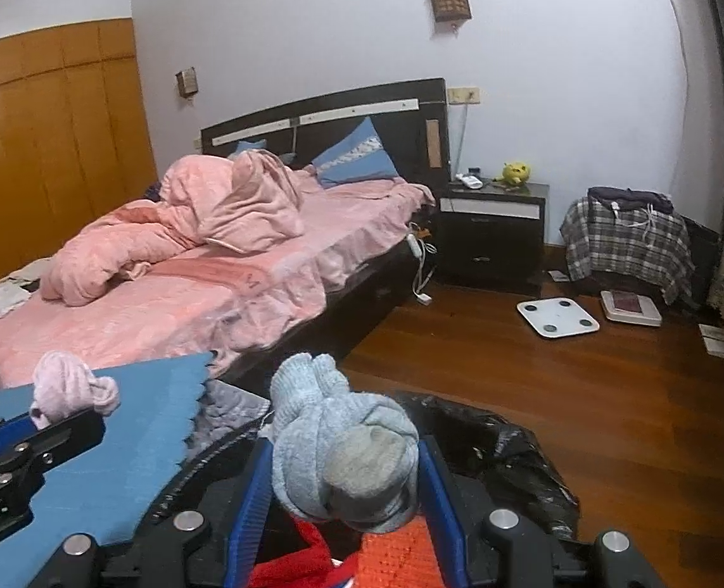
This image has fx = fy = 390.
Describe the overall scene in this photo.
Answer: This is a bedroom with a dark-framed bed covered in pink bedding, a black nightstand beside it and a wooden floor. In the foreground, a gripper holds a bundled light-coloured sock above an opening lined with black plastic, with red and orange fabric items below. A blue mat with a small pink bundle lies to the left.
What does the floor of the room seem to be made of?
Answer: The floor seems to be made of polished brown wood.
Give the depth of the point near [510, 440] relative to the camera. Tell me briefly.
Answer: 0.28m from the camera.
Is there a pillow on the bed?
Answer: Yes, there is.
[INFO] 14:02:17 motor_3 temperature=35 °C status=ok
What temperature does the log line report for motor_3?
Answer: 35 °C
